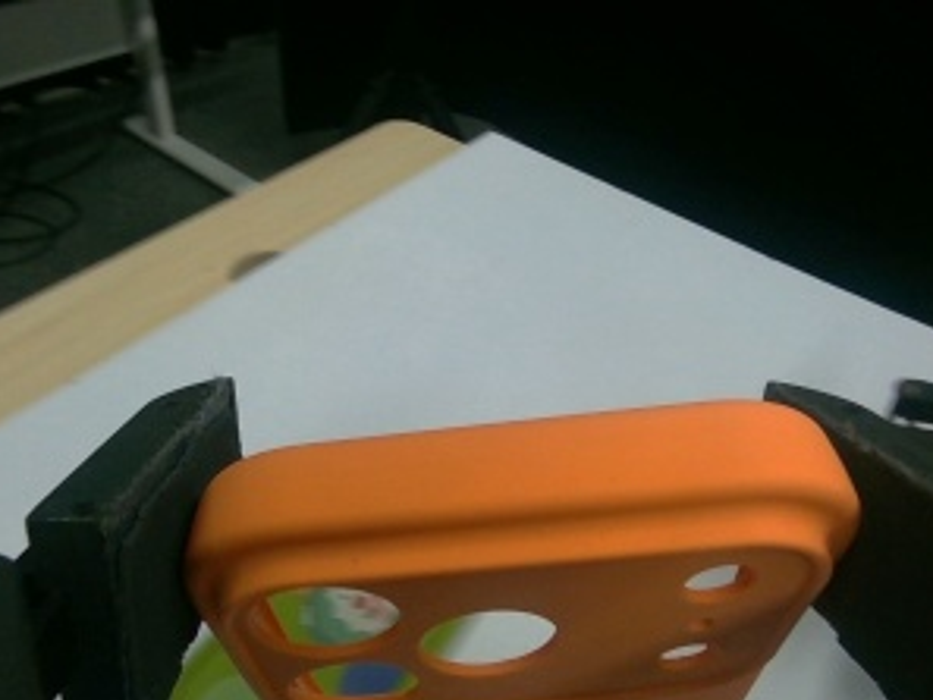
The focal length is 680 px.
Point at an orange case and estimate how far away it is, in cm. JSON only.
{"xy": [563, 519], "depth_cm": 6.9}
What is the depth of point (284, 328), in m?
0.399
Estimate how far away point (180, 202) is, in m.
1.639
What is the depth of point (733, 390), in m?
0.402
